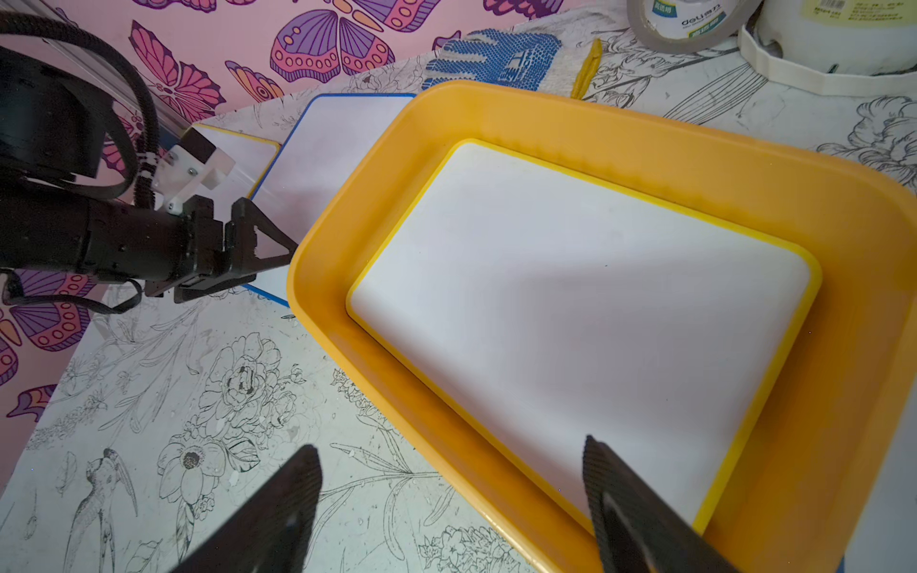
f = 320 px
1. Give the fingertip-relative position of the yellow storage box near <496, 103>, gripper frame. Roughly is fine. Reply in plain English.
Relative to the jaws and in their own frame, the yellow storage box near <496, 103> is 39 millimetres right, 92 millimetres up and 266 millimetres forward.
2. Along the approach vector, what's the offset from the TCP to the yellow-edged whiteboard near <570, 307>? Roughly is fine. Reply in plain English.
The fingertips would draw even with the yellow-edged whiteboard near <570, 307> after a forward move of 149 millimetres.
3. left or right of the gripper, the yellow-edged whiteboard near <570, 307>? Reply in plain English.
The yellow-edged whiteboard near <570, 307> is positioned to the gripper's right.
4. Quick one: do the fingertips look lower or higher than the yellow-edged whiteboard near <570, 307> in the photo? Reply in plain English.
The fingertips are lower in the photo.
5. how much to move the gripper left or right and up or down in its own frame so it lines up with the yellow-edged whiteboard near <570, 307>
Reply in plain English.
The alignment correction needed for the yellow-edged whiteboard near <570, 307> in the gripper's frame is 89 millimetres right and 38 millimetres down.
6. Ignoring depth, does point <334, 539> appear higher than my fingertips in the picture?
No.
